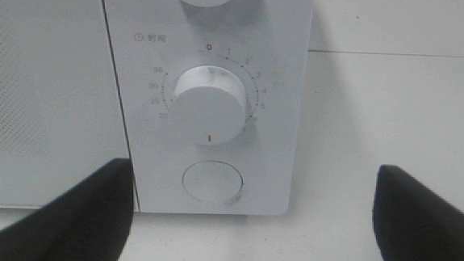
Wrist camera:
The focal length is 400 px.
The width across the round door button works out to 3.5 cm.
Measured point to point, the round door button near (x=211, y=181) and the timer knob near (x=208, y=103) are 7.1 cm apart.
